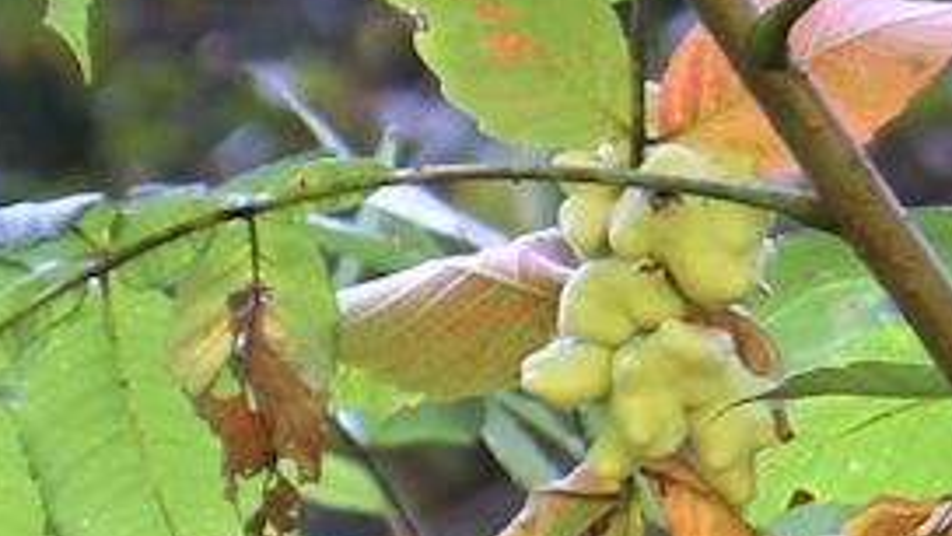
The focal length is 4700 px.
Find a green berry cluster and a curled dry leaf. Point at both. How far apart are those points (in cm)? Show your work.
Green berry cluster: at (656, 324), depth ≈ 92.6 cm
Curled dry leaf: at (834, 54), depth ≈ 97.0 cm
Offset across the image ≈ 6.8 cm
Depth offset = 97.0 − 92.6 = 4.4 cm
Total distance = √(offset across the image² + depth offset²) = √(6.8² + 4.4²) = 8.1 cm
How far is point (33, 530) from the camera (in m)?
1.010
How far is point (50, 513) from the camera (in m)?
1.042
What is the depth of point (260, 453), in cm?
97.8
